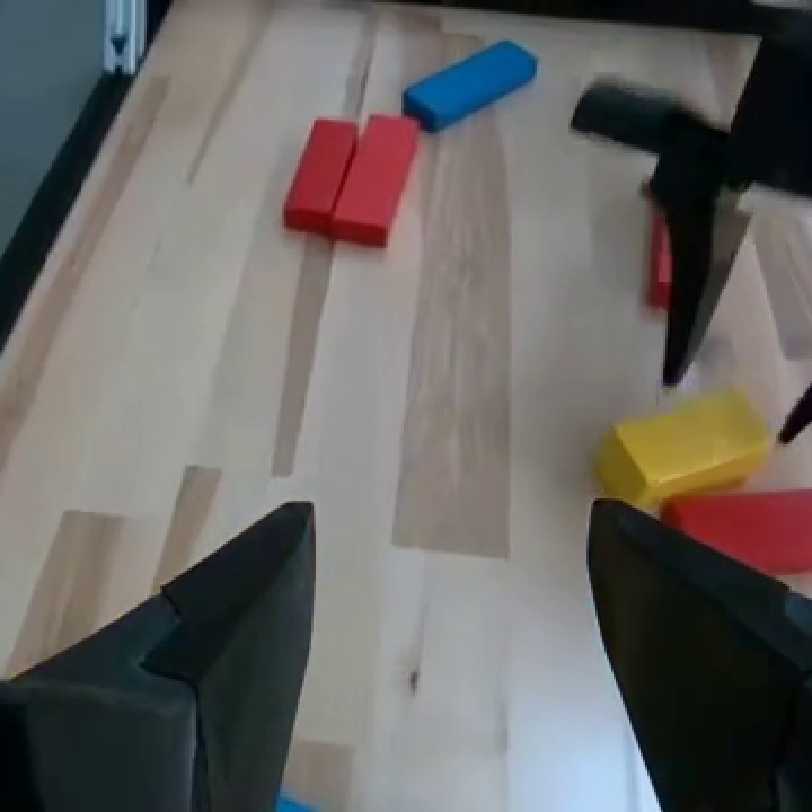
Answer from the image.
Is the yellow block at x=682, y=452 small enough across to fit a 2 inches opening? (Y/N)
Y

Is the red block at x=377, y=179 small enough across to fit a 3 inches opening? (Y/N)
Y

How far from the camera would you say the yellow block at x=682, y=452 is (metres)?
approximately 0.280 metres

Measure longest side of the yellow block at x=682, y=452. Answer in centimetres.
approximately 6.7 centimetres

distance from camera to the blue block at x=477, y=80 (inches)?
approximately 17.1 inches

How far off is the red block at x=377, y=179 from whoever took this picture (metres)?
approximately 0.383 metres

